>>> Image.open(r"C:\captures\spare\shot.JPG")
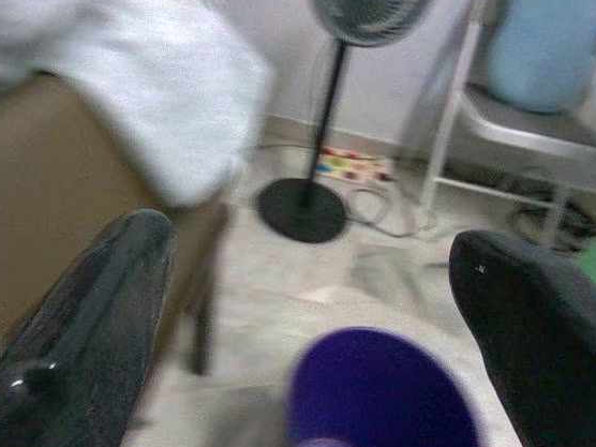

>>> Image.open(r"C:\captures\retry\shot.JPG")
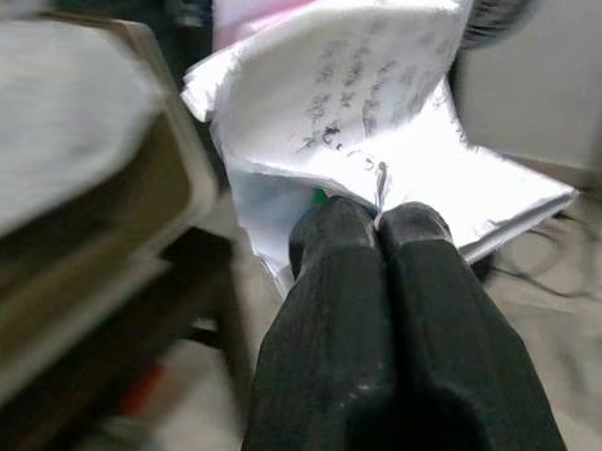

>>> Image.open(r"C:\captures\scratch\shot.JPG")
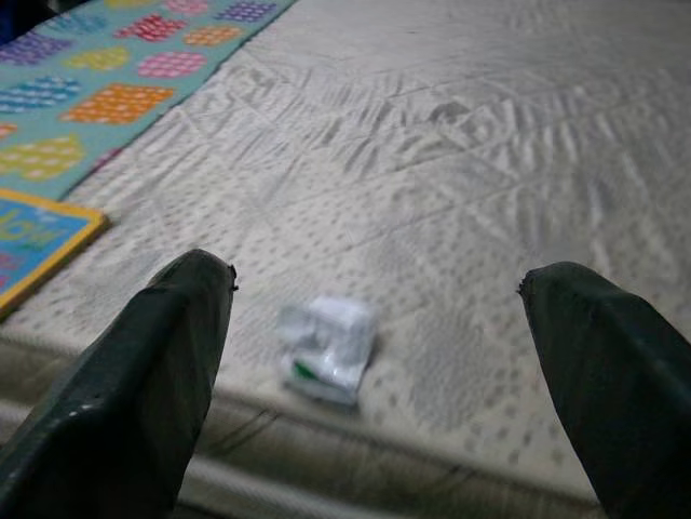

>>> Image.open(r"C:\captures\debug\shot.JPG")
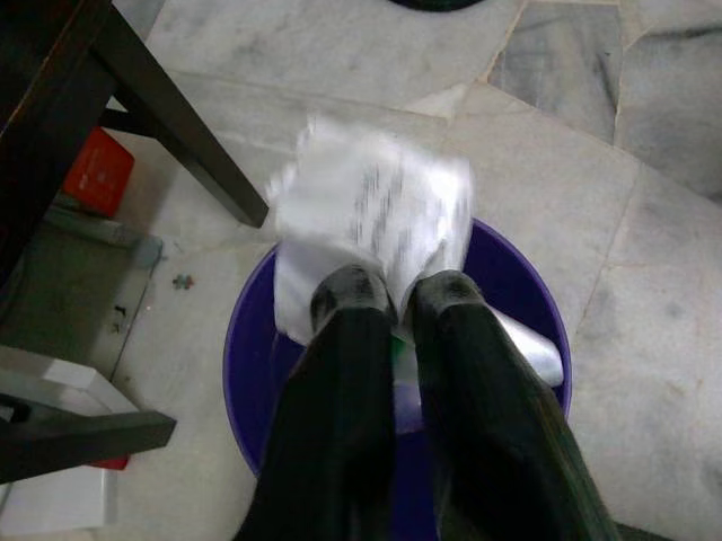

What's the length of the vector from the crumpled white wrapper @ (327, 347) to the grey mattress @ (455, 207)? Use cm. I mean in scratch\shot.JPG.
The actual distance between the crumpled white wrapper @ (327, 347) and the grey mattress @ (455, 207) is close to 24 centimeters.
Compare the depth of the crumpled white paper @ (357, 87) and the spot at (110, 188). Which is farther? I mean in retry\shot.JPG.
Depth comparison of the crumpled white paper @ (357, 87) and the spot at (110, 188): the farther is the spot at (110, 188).
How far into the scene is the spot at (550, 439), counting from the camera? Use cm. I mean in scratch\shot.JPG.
The depth of the spot at (550, 439) is 30 centimeters.
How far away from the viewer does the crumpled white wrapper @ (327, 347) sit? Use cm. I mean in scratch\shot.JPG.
The estimated depth of the crumpled white wrapper @ (327, 347) from the camera is 32 centimeters.
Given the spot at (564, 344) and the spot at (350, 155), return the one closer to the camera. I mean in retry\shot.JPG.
Of the two, the spot at (564, 344) and the spot at (350, 155), the one nearest the camera is the spot at (350, 155).
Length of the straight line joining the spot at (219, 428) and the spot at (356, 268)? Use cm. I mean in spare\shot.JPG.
The actual distance between the spot at (219, 428) and the spot at (356, 268) is close to 53 centimeters.
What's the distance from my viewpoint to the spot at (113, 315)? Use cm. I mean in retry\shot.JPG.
In camera coordinates, the spot at (113, 315) has a depth of 57 centimeters.
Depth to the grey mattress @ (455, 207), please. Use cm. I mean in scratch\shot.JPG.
From the lens, the grey mattress @ (455, 207) is about 48 centimeters away.
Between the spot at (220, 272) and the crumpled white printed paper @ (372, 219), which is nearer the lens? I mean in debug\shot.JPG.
Of the crumpled white printed paper @ (372, 219) and the spot at (220, 272), the shallower in depth is the crumpled white printed paper @ (372, 219).
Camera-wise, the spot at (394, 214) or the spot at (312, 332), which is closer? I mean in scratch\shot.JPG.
Of the two, the spot at (394, 214) and the spot at (312, 332), the one nearest the camera is the spot at (312, 332).
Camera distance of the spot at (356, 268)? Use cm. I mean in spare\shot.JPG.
The spot at (356, 268) sits 117 centimeters from the camera.
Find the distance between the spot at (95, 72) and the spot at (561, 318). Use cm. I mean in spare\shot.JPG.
distance from the spot at (95, 72) to the spot at (561, 318) is roughly 26 centimeters
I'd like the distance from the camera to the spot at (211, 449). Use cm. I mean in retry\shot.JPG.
The spot at (211, 449) sits 90 centimeters from the camera.
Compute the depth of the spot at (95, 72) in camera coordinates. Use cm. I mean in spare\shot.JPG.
The depth of the spot at (95, 72) is 24 centimeters.
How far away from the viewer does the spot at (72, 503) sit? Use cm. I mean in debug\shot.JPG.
The camera sees the spot at (72, 503) at a depth of 63 centimeters.
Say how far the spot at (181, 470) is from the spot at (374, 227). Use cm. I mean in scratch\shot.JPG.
Going straight from the spot at (181, 470) to the spot at (374, 227) covers 40 centimeters.
